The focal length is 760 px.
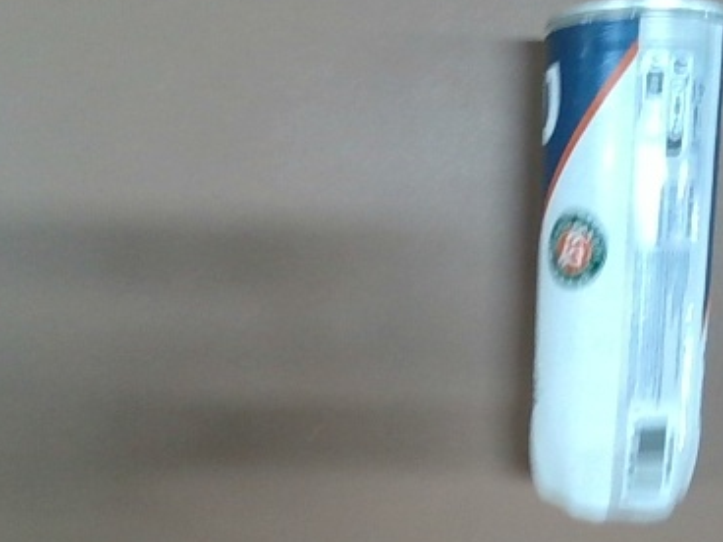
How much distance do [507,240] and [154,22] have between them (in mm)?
192

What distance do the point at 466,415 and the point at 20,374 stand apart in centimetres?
22.1

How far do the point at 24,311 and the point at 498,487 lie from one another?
25.0 centimetres

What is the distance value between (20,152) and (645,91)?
281 mm

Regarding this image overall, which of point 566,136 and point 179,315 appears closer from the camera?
point 566,136

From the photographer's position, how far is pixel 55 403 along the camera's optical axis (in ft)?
1.268

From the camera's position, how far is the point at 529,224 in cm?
36.9

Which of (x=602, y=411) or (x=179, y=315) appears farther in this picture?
(x=179, y=315)

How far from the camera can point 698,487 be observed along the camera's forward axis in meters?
0.375

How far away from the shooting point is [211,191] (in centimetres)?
37.4

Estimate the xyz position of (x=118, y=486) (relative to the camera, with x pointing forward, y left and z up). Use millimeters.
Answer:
(389, 123, -110)

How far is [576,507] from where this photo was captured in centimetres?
31.6

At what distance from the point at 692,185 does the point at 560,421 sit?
0.110 metres

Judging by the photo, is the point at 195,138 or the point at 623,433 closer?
the point at 623,433

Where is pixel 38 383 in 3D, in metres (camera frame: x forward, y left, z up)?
(0.386, 0.158, -0.056)

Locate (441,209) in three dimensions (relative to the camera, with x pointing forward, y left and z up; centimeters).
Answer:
(37.0, -3.9, 2.9)

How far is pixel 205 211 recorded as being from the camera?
1.230ft

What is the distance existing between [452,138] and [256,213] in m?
0.100

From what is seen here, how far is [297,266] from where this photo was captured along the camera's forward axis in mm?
375

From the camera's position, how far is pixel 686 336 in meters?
0.300

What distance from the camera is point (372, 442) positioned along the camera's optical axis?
38.1 cm
